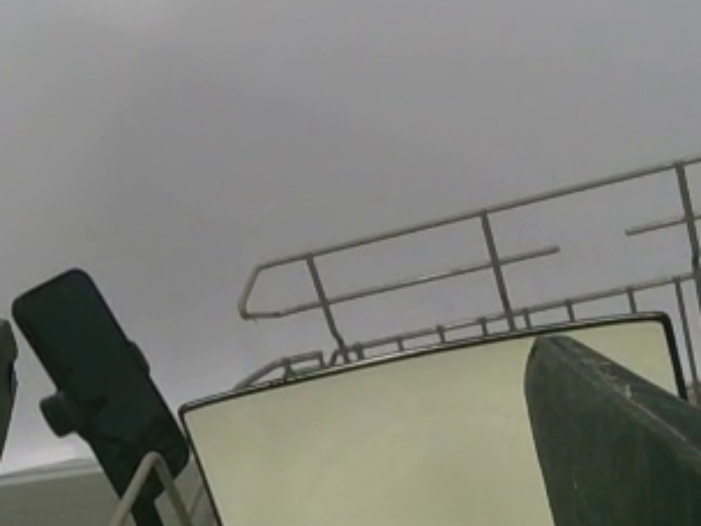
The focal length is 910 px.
> How far away from the viewer does the point at (28, 310) sit?
about 0.527 m
> Would the point at (33, 432) be farther from the viewpoint than the point at (234, 58)?
yes
> Relative to the camera, is the point at (141, 238) nearer than the point at (360, 451)?
no
> I'd like the distance from the camera to the point at (600, 201).
about 0.757 m
> Range to the point at (430, 483)?
about 0.403 m
